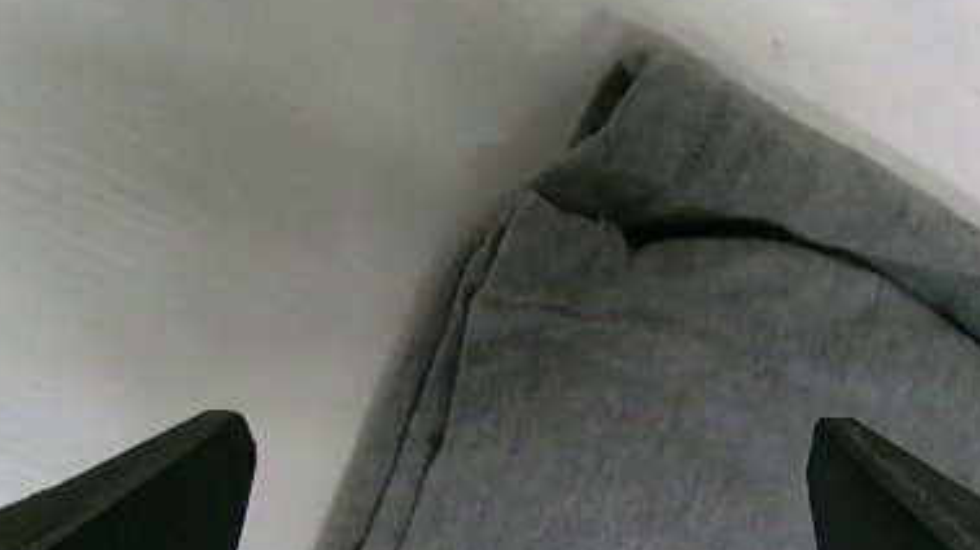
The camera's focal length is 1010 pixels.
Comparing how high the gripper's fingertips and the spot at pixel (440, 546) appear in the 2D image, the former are higher.
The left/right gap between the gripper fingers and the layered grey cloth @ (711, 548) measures 40 millimeters right.
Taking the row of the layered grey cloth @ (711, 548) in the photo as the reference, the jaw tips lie above it.
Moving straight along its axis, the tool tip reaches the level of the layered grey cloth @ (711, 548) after 28 millimeters.
